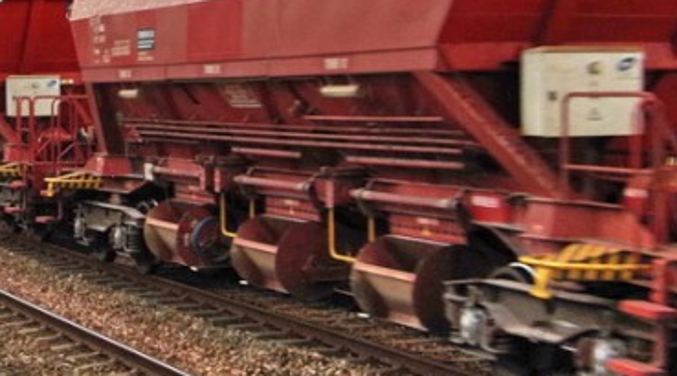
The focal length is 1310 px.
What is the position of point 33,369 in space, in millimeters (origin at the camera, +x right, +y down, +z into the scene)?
(-2361, 1403, 10257)

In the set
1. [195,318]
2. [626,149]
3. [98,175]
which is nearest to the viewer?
[626,149]

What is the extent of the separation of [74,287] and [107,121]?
1942 mm

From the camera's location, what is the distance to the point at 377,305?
10.1 m

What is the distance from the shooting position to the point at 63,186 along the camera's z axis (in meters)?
16.0

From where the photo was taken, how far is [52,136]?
17385 mm

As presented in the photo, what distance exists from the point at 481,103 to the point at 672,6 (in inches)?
57.0

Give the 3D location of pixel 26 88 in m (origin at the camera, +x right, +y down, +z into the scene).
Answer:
(-4.30, -1.37, 18.01)

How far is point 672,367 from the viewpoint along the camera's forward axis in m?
7.59

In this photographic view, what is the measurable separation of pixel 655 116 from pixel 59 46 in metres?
13.0

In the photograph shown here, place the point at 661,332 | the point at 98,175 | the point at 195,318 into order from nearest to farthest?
the point at 661,332 → the point at 195,318 → the point at 98,175

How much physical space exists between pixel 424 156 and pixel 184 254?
4480 millimetres

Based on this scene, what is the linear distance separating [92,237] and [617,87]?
9.34 meters

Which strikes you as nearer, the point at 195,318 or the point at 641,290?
the point at 641,290

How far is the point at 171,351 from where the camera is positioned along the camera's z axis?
11.0m

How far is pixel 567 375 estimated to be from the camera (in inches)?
368

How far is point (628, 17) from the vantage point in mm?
8570

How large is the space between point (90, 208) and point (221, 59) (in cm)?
495

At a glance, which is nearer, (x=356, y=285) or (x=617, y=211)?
(x=617, y=211)

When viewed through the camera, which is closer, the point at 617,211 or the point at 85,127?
the point at 617,211

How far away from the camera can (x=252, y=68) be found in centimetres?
1102

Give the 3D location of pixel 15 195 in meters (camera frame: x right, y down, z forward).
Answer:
(-4.43, 0.10, 18.00)

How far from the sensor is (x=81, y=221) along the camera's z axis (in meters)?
16.2
